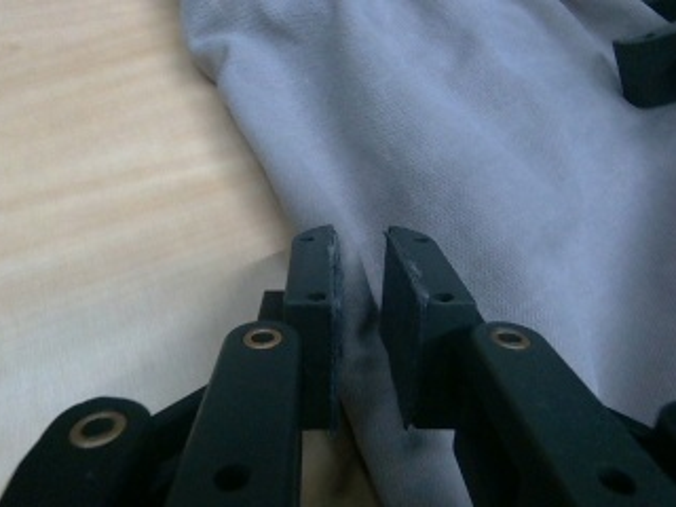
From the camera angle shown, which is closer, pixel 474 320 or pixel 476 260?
pixel 474 320

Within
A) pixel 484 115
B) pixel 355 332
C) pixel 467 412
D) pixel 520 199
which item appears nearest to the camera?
pixel 467 412

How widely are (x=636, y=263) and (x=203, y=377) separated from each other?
10.8 cm

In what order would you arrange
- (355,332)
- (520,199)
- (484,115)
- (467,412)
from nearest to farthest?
(467,412) → (355,332) → (520,199) → (484,115)

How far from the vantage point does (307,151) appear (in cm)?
11.9

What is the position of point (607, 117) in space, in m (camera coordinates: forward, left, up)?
(0.151, -0.087, 0.044)

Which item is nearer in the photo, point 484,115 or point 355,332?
point 355,332

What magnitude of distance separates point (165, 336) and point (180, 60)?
0.305 feet

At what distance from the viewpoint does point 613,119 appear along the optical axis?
15.1cm

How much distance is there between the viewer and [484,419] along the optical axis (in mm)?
67

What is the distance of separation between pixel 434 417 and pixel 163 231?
0.256 feet

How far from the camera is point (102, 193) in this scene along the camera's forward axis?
0.12m

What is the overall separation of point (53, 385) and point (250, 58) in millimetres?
103

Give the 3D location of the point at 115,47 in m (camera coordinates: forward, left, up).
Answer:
(0.145, 0.073, 0.067)

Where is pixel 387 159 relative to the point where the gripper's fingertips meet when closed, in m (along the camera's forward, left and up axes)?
(0.007, -0.008, 0.031)

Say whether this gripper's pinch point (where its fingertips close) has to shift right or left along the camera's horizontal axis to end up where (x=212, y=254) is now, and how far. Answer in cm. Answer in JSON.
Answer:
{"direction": "left", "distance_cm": 3.6}

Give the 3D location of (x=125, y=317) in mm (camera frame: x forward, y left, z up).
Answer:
(102, 49, -15)

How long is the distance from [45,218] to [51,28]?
76mm

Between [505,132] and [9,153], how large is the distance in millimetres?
142

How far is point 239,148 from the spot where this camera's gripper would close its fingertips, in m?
0.05

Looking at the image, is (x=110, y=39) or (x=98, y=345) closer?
(x=98, y=345)

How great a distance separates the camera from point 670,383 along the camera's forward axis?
0.10m

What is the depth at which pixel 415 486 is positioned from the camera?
0.08 meters

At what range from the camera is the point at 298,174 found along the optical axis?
0.369ft

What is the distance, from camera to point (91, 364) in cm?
9.6

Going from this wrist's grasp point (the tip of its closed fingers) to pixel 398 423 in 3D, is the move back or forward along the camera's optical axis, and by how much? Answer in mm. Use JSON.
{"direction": "back", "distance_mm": 26}

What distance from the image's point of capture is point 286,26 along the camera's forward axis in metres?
0.14
